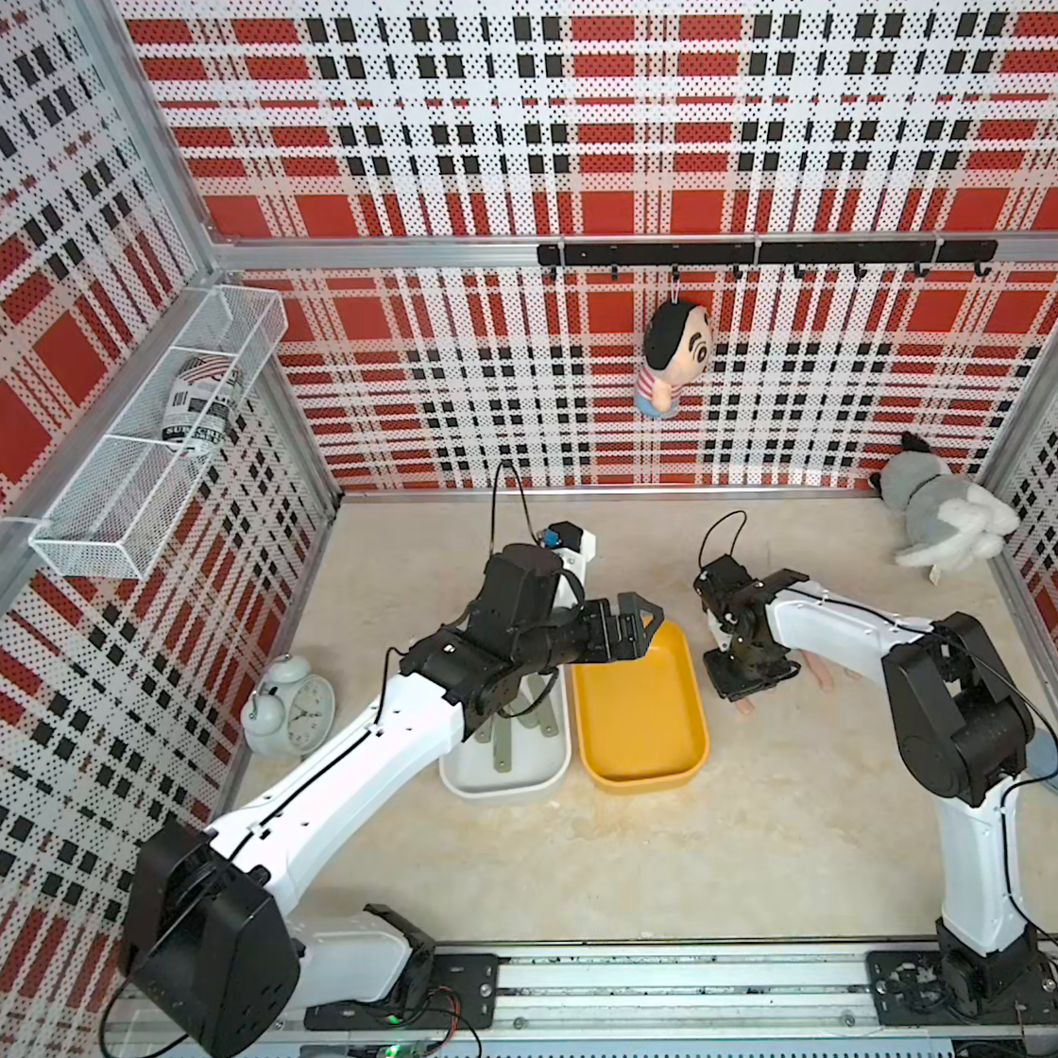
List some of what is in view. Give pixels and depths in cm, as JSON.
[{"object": "grey white plush toy", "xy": [953, 522], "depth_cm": 104.1}]
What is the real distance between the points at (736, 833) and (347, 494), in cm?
90.5
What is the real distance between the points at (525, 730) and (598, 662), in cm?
30.9
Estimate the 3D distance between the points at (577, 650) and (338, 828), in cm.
28.2
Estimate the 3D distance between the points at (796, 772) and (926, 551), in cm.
40.2
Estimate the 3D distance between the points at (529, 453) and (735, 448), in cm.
36.8
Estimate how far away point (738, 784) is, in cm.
90.6
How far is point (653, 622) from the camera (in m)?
0.751
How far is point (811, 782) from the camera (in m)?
0.902
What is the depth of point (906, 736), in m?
0.574
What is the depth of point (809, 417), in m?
1.183
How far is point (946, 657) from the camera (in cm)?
59.6
